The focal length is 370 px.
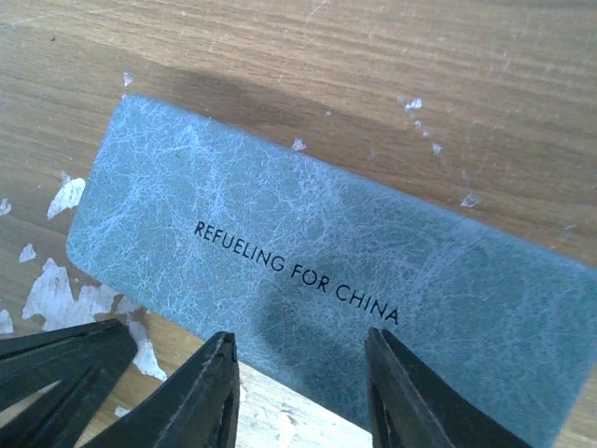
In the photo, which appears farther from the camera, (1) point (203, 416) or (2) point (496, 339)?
(2) point (496, 339)

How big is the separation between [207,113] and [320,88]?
49 mm

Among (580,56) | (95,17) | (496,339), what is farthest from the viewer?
(95,17)

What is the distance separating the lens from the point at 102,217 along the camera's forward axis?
0.12 m

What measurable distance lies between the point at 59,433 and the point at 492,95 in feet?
0.62

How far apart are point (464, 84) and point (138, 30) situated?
0.14 meters

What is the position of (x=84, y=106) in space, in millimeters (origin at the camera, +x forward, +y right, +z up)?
(169, -101, 56)

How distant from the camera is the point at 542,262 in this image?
9.3 cm

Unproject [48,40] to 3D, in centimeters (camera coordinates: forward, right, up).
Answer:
(17.6, -12.2, 9.0)

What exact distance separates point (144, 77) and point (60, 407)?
13.5 cm

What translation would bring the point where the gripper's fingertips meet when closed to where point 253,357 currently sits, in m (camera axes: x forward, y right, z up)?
(0.013, -0.014, -0.006)

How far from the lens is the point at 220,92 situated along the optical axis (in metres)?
0.15

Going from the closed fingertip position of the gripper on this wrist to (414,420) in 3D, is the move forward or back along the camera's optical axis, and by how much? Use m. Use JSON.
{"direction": "back", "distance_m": 0.032}

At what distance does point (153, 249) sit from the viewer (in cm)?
11.8

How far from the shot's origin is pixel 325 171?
0.11m

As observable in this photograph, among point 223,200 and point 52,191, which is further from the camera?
point 52,191

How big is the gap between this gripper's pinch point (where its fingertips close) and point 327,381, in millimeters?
15

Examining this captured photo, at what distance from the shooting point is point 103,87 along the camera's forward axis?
167mm

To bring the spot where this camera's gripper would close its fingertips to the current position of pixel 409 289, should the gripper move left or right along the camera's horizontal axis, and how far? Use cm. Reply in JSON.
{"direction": "right", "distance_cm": 2.9}

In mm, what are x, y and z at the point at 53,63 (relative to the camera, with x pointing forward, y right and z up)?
(174, -119, 78)

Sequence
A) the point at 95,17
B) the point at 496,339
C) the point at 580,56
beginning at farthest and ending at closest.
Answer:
the point at 95,17
the point at 580,56
the point at 496,339

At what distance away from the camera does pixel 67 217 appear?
6.70 inches

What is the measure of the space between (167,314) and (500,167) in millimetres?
121

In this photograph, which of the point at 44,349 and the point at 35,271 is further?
the point at 35,271

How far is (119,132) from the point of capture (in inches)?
4.85

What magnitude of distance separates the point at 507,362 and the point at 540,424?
1.7cm

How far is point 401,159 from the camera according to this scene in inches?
5.23
